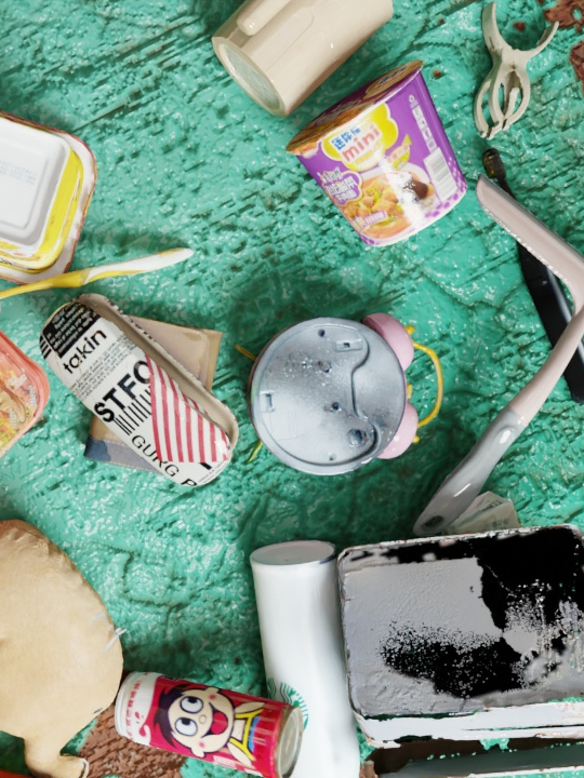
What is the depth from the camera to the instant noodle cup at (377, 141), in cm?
72.1
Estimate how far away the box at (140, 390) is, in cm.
71.9
